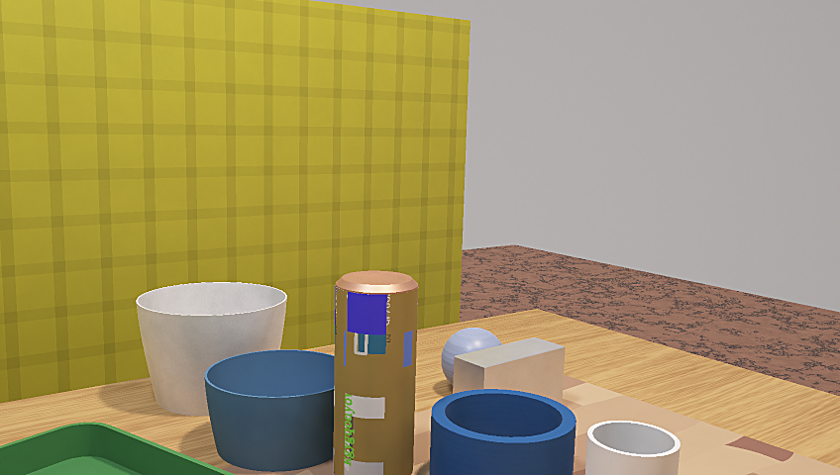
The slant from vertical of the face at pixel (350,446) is 0 deg.
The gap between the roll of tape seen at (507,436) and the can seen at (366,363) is 1.1cm.
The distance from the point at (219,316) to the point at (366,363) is 16.2cm.
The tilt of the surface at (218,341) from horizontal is 83 deg.
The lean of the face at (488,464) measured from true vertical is 0 deg.
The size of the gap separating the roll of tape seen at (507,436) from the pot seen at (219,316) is 16.7cm.
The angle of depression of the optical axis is 9 deg.
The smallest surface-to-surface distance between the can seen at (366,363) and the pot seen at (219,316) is 11.4cm.
